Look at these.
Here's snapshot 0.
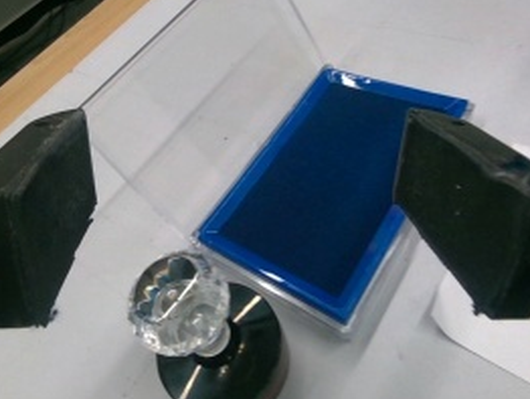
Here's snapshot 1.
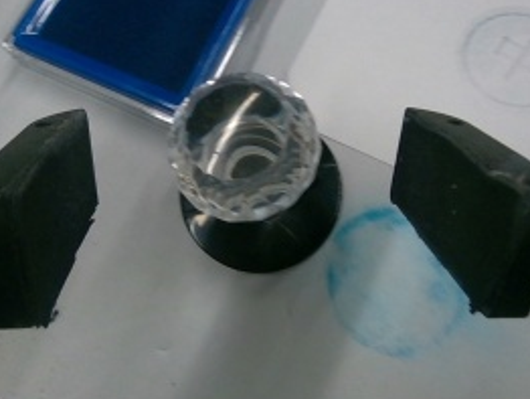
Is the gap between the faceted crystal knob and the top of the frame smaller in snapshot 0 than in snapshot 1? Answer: no
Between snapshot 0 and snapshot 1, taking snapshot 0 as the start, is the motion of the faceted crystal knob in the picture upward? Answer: yes
